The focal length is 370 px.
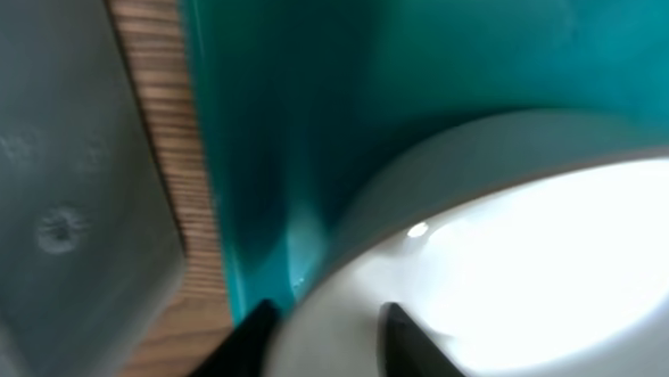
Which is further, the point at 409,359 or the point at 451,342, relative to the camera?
the point at 451,342

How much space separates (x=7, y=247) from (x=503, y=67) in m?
0.11

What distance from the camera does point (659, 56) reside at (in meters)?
0.08

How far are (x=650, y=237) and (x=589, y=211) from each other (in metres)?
0.02

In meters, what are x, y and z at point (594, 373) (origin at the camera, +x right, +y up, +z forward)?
(0.083, -0.059, 0.118)

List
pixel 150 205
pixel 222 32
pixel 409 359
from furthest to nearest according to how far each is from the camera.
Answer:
pixel 150 205, pixel 222 32, pixel 409 359

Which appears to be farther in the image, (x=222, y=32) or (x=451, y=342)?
(x=451, y=342)

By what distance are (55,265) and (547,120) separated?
124mm

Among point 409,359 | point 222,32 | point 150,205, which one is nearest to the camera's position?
point 409,359

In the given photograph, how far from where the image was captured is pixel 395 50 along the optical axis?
0.281ft

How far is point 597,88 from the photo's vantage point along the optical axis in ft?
0.28

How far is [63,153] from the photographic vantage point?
8.4 centimetres

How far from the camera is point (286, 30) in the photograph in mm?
87

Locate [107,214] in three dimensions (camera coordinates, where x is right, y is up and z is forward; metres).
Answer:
(-0.061, -0.007, 0.098)

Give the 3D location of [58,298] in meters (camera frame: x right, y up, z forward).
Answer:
(-0.065, -0.026, 0.086)

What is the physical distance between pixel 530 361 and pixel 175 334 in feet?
0.43

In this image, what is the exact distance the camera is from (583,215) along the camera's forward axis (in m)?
0.10

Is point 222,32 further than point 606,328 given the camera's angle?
No

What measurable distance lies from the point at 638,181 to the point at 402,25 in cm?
7.5

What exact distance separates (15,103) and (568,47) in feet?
0.38

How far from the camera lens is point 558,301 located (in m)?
0.12

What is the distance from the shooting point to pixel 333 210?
4.44 inches

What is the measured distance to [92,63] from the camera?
0.09 meters
